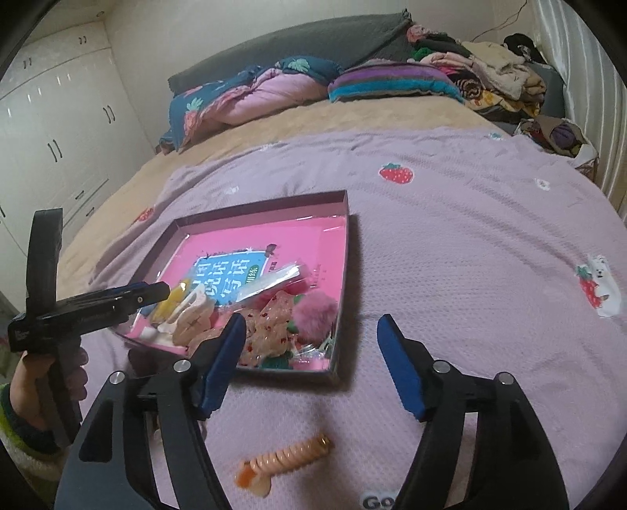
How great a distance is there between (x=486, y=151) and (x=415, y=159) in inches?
6.90

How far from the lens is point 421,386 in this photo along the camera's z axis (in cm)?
6.5

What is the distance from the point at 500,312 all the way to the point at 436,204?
0.169 m

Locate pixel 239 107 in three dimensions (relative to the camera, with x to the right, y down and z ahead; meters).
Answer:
(-0.368, -0.767, 1.015)

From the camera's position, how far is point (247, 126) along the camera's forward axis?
3.347ft

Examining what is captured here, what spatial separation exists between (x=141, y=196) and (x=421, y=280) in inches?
39.03

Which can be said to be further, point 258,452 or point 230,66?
point 230,66

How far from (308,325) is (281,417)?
0.080 m

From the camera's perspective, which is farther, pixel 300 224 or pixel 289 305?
pixel 300 224

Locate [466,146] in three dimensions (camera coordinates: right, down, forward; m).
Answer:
(0.327, -0.235, 0.388)

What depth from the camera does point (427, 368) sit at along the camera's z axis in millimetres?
71

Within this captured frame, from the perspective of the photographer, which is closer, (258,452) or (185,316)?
(258,452)

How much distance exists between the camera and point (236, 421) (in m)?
0.161

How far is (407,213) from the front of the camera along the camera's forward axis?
0.286m

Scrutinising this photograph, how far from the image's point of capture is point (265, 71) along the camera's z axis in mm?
1025

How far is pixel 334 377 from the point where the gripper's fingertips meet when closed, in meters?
0.058

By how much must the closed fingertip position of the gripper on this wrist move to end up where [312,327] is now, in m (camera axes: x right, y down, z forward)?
(-0.001, 0.018, 0.052)

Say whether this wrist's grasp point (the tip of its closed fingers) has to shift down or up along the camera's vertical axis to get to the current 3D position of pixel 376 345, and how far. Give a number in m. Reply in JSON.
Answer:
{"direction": "down", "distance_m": 0.036}

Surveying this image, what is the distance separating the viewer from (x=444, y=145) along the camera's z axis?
405 mm

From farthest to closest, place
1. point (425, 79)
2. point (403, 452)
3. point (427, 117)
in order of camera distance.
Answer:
point (425, 79) > point (427, 117) > point (403, 452)

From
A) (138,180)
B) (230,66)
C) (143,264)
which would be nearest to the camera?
(143,264)

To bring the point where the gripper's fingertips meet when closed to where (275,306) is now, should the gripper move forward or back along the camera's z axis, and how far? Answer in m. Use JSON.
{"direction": "forward", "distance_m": 0.077}

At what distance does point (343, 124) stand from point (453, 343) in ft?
2.202

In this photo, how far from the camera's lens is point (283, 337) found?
16.6 centimetres

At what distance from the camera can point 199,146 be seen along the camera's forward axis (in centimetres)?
103.7

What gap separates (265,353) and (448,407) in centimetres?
12.8

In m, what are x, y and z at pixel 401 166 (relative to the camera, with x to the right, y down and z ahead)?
(0.154, -0.156, 0.372)
